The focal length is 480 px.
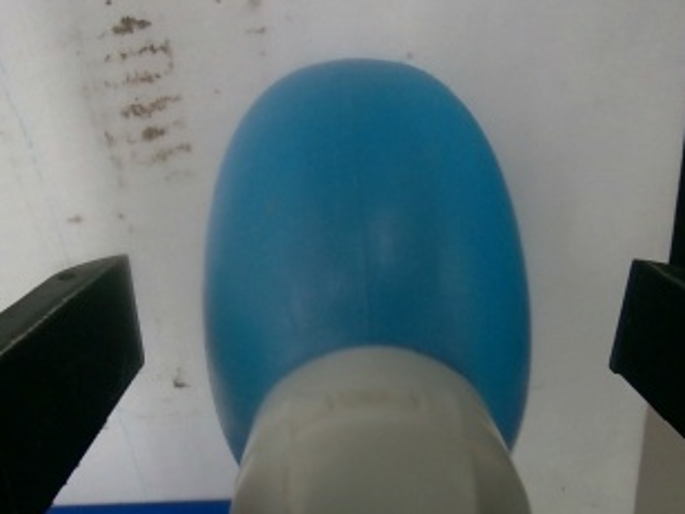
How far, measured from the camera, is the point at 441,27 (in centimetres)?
20.4

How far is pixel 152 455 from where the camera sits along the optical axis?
11.10 inches

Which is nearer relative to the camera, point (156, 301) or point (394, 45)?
point (394, 45)

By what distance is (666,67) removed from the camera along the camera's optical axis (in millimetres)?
210

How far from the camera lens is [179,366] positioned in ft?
0.856

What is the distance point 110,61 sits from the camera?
0.681ft

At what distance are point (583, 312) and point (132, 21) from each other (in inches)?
9.98

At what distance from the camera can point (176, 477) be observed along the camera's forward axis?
0.288 meters

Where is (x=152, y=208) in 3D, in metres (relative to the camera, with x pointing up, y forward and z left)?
(0.024, 0.231, 0.092)

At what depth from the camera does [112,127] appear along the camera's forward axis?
0.713 ft

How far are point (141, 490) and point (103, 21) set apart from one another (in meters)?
0.262

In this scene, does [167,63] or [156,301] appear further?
[156,301]

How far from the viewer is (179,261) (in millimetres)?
240

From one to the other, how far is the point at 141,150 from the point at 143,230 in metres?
0.039

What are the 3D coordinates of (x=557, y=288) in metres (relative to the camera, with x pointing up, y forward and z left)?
(-0.016, 0.245, -0.107)

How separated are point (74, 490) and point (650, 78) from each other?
38.2 centimetres

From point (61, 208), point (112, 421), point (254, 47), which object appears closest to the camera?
point (254, 47)
